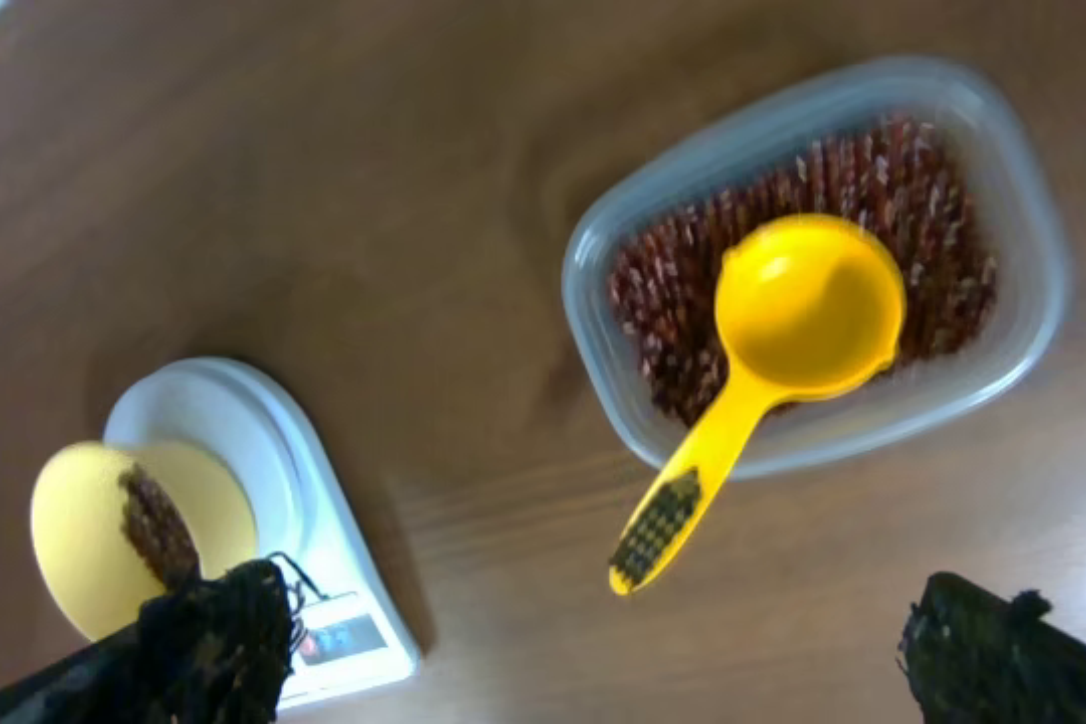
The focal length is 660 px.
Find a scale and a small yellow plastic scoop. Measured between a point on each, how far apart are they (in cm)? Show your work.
Scale: at (208, 403), depth ≈ 35.8 cm
Small yellow plastic scoop: at (811, 282), depth ≈ 24.3 cm
Difference in the image plane ≈ 30.1 cm
Depth difference = 35.8 − 24.3 = 11.5 cm
Distance = √(difference in the image plane² + depth difference²) = √(30.1² + 11.5²) = 32.2 cm
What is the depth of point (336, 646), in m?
0.38
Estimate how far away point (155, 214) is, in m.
0.40
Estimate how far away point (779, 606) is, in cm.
31.8
